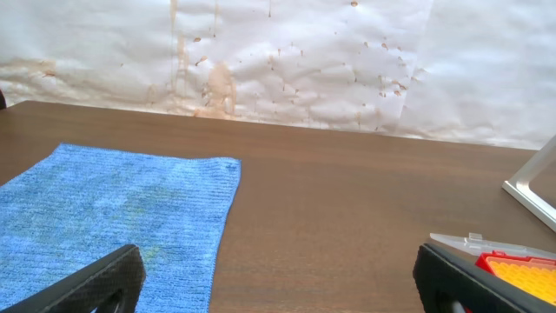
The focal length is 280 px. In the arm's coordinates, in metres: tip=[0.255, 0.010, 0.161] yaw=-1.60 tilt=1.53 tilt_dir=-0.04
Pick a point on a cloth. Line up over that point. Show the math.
Cloth: pixel (99, 199)
Where the gripper would land: below the picture
Offset right in the picture ≈ -0.215 m
Offset up in the picture ≈ 0.204 m
Picture right, in the arm's axes = (cos(yaw), sin(yaw)) = (cos(-1.60), sin(-1.60)) = (-0.029, -1.000)
Picture up, in the arm's axes = (-sin(yaw), cos(yaw)) = (1.000, -0.029)
Move = offset right × picture right + offset up × picture up = -0.215 × (-0.029, -1.000) + 0.204 × (1.000, -0.029) = (0.210, 0.209) m
New position = tip + move = (0.255, 0.010) + (0.210, 0.209) = (0.465, 0.219) m
Distance to move = √(0.210² + 0.209²) = 0.296 m
Already lined up (within 0.02 m)? 0.296 ≥ 0.02, so no
